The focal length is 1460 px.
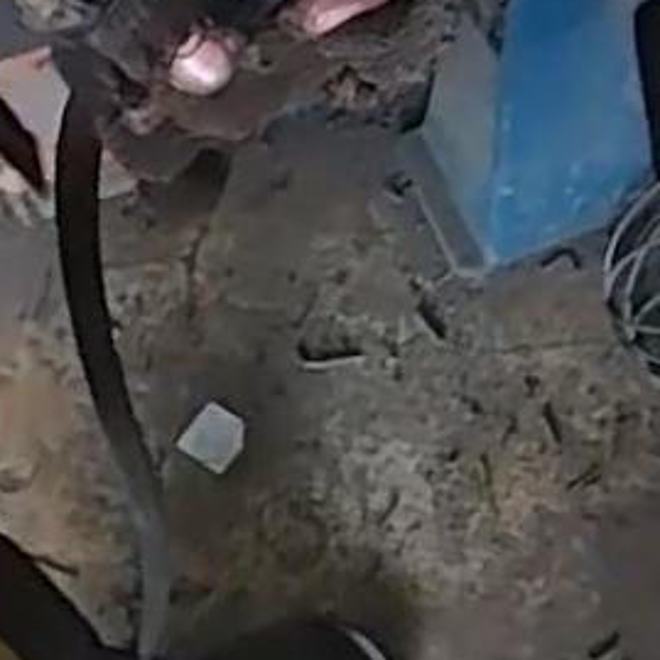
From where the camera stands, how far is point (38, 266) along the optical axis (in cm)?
142.7

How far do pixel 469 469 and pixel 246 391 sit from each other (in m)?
0.214

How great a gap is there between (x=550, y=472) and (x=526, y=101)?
0.328 m

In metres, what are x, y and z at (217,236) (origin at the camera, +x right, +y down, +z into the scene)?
(-0.106, -0.089, 1.388)

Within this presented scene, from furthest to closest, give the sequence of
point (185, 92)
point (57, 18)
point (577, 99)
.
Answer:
point (577, 99) → point (185, 92) → point (57, 18)

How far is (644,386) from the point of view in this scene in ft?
4.225

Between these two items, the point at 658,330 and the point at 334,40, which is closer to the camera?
the point at 334,40

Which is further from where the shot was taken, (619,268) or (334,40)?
(619,268)

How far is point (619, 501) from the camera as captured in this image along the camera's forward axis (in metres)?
1.268

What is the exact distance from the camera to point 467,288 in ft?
4.454

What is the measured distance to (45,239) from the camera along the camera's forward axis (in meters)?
1.439

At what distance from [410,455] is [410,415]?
3.7cm

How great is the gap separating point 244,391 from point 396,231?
20.4 cm

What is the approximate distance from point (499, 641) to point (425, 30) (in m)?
0.983

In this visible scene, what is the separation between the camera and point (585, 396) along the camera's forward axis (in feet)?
4.268

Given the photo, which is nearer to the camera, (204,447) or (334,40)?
(334,40)

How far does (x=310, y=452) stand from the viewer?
131.8cm

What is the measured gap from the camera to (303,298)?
137.6cm

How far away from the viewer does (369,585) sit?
126.5cm

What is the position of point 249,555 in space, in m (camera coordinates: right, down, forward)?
(-0.067, 0.189, 1.285)

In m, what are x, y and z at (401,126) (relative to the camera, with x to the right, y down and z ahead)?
(0.068, -0.197, 1.400)

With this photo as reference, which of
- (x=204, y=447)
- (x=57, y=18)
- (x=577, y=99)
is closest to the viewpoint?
(x=57, y=18)

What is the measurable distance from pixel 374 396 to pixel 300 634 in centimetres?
21.7
